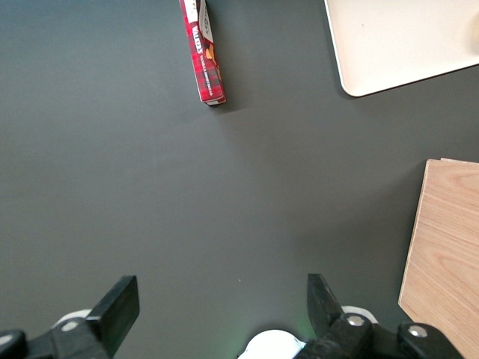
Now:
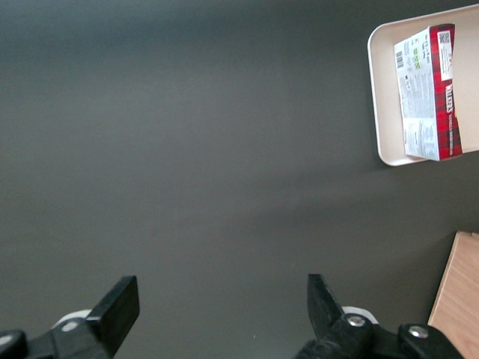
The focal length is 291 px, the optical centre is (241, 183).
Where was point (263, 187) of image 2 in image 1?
[235, 127]
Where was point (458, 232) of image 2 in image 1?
[428, 160]
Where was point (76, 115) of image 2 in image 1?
[54, 71]
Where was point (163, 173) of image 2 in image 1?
[139, 122]
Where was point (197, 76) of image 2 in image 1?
[163, 25]
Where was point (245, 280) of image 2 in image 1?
[226, 223]
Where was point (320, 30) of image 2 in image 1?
out of view
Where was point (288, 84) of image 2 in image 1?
[249, 25]
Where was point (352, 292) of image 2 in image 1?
[331, 228]
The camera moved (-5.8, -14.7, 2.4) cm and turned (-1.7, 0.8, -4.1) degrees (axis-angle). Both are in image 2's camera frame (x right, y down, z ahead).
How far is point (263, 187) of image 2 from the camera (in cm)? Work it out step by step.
In image 1: (235, 127)
Lens distortion: small
Corrected for the turn = (235, 127) rotated by (1.7, -0.8, 4.1) degrees = (235, 118)
Shift in y = 118 - 187 = -69 px
Pixels from centre = 118 - 183 = -65 px
Depth = (focal length × move down - pixels from centre × move ahead) / shift = (291 × (-14.7) - (-65) × 2.4) / (-69) = (-4277.7 - (-156)) / (-69) = -4121.7 / (-69) = 59.7 cm
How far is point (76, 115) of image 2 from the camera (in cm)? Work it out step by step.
In image 1: (54, 71)
Lens distortion: small
Corrected for the turn = (54, 71) rotated by (1.7, -0.8, 4.1) degrees = (55, 46)
Shift in y = 46 - 115 = -69 px
Pixels from centre = 46 - 183 = -137 px
Depth = (focal length × move down - pixels from centre × move ahead) / shift = (291 × (-14.7) - (-137) × 2.4) / (-69) = (-4277.7 - (-328.8)) / (-69) = -3948.9 / (-69) = 57.2 cm
